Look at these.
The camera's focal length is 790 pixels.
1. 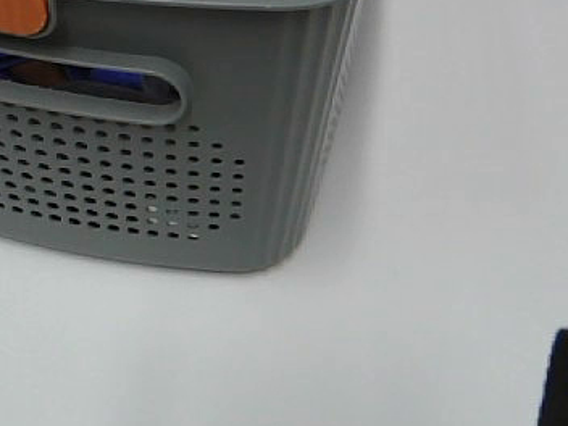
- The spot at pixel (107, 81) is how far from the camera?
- 0.336 meters
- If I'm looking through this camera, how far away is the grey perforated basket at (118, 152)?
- 0.354 meters
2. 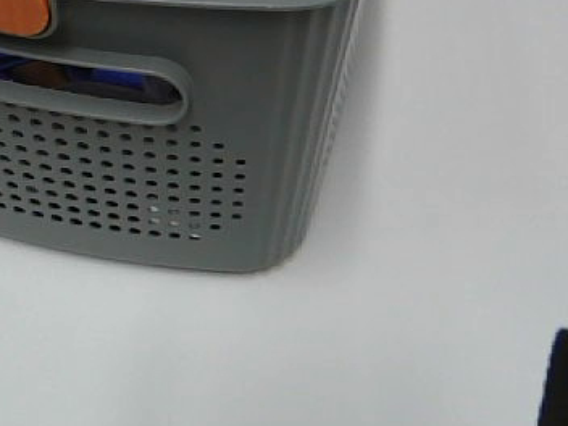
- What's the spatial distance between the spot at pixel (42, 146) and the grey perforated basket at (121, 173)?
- 0.038 meters
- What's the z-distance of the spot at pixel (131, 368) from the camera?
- 0.396 meters
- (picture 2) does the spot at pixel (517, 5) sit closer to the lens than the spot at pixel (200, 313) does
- No
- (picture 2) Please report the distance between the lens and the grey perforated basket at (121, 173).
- 0.366 meters
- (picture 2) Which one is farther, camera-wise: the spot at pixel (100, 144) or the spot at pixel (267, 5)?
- The spot at pixel (100, 144)
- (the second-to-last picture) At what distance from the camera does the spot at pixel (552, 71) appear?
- 0.570 meters
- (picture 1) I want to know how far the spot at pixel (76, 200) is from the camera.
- 0.388 meters
